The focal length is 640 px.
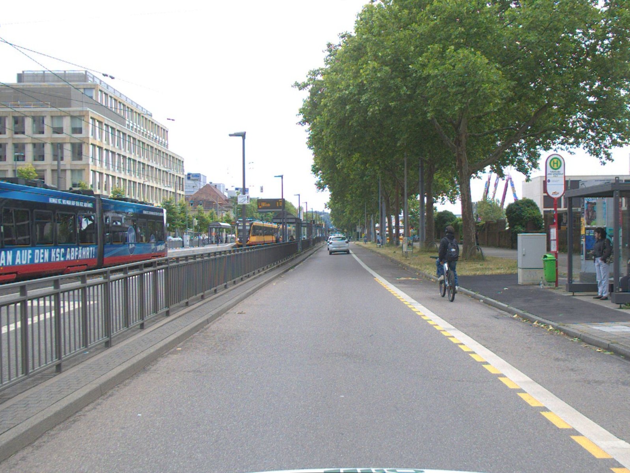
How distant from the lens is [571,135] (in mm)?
37040

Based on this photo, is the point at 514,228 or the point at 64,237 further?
the point at 514,228

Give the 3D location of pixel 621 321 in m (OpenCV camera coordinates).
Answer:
(5.46, 1.45, 11.14)

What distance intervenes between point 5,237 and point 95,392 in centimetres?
1761

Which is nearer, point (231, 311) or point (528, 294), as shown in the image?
point (231, 311)

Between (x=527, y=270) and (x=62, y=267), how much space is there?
57.2 ft

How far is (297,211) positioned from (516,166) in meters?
19.5

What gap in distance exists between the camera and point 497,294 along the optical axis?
1657 cm

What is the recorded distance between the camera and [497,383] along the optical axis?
6938 millimetres

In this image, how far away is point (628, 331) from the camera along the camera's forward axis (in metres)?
10.0

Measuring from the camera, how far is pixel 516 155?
45343 mm

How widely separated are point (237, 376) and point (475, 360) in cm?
313

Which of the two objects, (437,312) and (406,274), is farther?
(406,274)

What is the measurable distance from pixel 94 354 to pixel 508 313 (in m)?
9.08

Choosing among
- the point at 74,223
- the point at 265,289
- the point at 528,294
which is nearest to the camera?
the point at 528,294

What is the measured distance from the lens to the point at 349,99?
27.7m

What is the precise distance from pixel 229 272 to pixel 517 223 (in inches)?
1633

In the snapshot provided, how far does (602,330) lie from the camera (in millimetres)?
10267

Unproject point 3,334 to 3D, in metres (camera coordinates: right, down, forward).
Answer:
(-4.47, 1.35, 9.35)

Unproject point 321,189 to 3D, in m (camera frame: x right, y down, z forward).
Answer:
(0.64, -4.20, 59.18)

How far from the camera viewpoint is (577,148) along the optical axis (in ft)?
122

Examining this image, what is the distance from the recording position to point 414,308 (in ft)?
47.6

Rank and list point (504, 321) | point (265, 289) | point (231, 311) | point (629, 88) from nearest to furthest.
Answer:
1. point (504, 321)
2. point (231, 311)
3. point (265, 289)
4. point (629, 88)
